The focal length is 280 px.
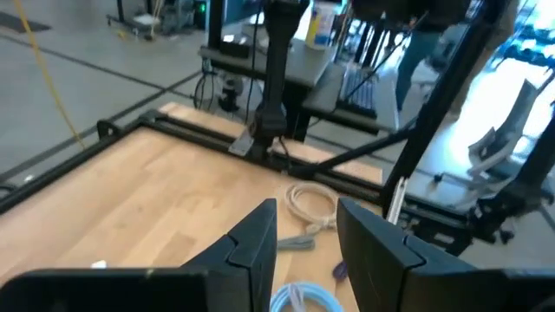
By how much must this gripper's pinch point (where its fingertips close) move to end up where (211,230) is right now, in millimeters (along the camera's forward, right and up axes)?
(479, -154, -130)

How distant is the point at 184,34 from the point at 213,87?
326.6cm

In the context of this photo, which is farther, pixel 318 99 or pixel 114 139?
pixel 318 99

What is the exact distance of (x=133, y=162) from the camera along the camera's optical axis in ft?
2.326

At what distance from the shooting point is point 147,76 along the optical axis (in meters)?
3.293

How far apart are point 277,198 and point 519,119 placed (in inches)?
86.59

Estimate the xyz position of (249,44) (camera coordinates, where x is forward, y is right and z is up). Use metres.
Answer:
(1.046, -0.114, 0.427)

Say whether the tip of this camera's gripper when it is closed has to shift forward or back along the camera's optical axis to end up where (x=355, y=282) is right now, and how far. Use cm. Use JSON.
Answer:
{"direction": "back", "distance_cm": 2.3}

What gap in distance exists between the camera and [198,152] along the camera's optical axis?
31.28 inches

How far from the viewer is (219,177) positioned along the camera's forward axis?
72.7 cm

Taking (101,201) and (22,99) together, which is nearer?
(101,201)

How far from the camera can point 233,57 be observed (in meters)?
1.056

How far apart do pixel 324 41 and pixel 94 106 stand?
2.325m

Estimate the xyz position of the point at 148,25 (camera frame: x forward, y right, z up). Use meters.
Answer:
(4.307, -2.030, 2.067)

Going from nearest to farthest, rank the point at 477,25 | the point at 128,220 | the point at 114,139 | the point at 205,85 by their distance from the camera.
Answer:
the point at 477,25 < the point at 128,220 < the point at 114,139 < the point at 205,85

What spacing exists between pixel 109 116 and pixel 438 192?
9.599ft

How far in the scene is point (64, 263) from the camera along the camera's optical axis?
1.555 feet

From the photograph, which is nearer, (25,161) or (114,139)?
(114,139)

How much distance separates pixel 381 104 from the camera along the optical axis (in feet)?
3.681

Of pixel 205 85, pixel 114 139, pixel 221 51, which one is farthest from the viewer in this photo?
pixel 205 85

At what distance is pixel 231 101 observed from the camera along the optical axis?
7.334ft

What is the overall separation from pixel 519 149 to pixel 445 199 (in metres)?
0.603

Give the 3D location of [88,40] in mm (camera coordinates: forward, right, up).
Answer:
(3860, -2667, 1652)

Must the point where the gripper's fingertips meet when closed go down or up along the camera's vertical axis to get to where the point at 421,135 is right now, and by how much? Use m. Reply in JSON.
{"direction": "up", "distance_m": 0.071}

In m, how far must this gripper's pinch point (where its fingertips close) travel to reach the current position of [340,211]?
0.015

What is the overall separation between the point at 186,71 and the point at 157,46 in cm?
100.3

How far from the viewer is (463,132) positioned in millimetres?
3138
